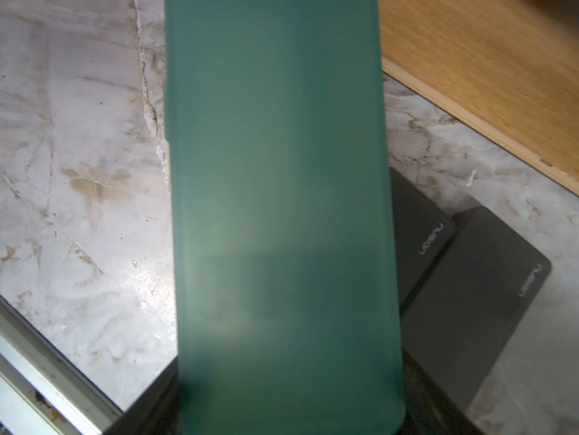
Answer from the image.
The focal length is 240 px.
**Question:** How far away from the viewer does the spot at (8, 294) sit in millimeters? Leave out the unit.
**Answer:** 195

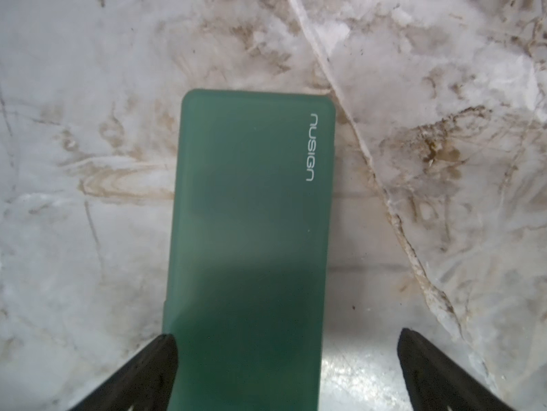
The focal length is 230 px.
**Question:** How far away from the viewer does the spot at (182, 271) sit in millimeters? Leave out the unit.
**Answer:** 100

